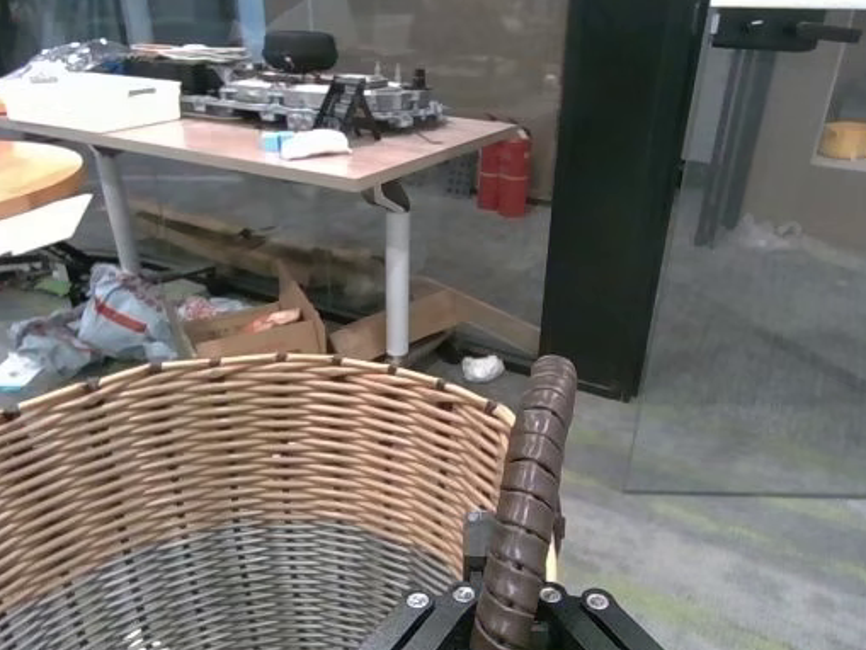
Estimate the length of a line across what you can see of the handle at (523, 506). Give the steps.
Actual span: about 1.4 cm
Edge pixels: (499, 501), (561, 514)
Span in pixels = sqrt((561 - 499)^2 + (514 - 501)^2) = 63 px
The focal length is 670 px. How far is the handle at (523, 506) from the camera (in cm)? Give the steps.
Distance from the camera = focal length * actual span / span in pixels = 670 * 1.4 / 63 = 14.9 cm
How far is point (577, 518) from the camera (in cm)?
148.1
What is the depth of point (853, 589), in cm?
131.7
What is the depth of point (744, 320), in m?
1.35
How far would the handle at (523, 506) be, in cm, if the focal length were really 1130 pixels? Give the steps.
Distance from the camera = focal length * actual span / span in pixels = 1130 * 1.4 / 63 = 25.1 cm
